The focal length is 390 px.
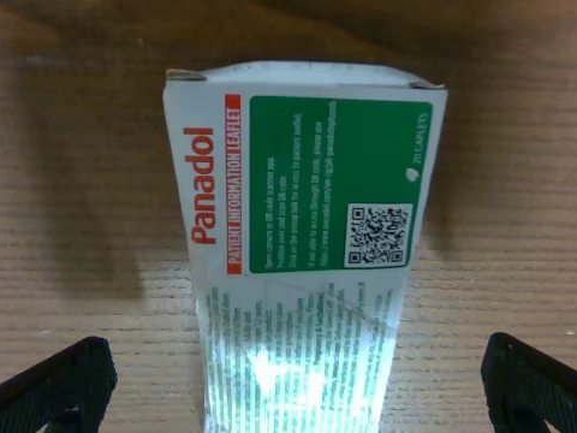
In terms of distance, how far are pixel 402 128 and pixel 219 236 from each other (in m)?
0.04

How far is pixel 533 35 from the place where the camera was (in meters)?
0.10

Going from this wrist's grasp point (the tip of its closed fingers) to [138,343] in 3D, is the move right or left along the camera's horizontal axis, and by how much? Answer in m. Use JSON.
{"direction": "left", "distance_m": 0.046}

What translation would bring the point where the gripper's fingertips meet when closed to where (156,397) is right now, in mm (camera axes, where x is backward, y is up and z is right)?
(-35, -27, -43)

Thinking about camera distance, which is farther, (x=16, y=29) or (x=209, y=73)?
(x=16, y=29)

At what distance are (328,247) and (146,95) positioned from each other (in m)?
0.06

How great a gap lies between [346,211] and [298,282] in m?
0.02

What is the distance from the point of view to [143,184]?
106 mm

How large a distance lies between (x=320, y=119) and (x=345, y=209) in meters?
0.02

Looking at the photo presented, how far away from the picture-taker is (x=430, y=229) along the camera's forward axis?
0.12 meters

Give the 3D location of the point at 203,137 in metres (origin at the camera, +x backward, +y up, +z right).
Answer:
(-0.072, 0.014, -0.016)

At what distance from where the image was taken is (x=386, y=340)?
9.1 centimetres

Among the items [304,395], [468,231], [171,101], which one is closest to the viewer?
[171,101]

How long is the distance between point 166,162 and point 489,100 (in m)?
0.09

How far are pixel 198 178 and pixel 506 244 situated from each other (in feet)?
0.31

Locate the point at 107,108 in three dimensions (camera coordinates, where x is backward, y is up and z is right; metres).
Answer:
(-0.099, 0.028, -0.046)

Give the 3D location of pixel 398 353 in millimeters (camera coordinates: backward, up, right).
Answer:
(-129, -45, 36)

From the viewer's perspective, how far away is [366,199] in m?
0.08

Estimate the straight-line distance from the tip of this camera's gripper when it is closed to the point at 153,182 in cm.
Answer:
5.7

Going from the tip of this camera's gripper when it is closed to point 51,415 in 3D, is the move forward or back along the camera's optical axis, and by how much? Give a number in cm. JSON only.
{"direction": "back", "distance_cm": 2.2}

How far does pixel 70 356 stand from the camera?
80 millimetres

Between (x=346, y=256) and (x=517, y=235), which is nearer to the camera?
(x=346, y=256)

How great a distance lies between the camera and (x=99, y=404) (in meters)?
0.09

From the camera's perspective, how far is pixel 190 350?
0.409ft

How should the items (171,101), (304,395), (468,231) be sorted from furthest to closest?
(468,231) → (304,395) → (171,101)

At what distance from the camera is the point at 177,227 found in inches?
4.36

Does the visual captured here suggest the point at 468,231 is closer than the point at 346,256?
No
